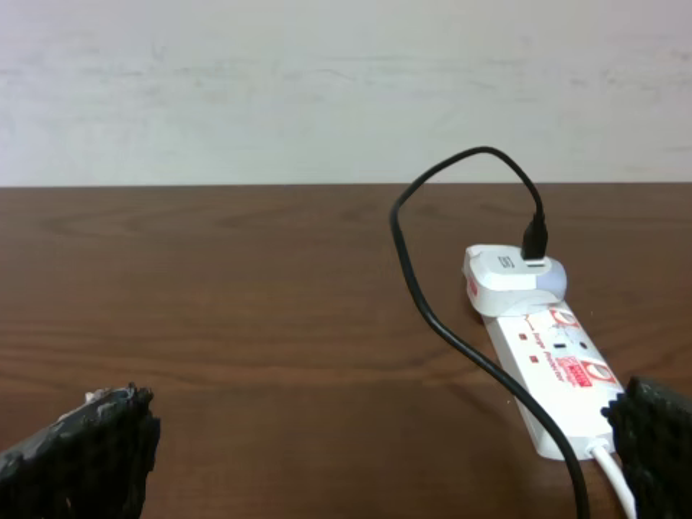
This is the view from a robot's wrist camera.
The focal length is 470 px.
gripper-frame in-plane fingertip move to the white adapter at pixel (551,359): Right: 11 centimeters / down: 11 centimeters.
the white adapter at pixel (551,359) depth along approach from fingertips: 18 centimeters.
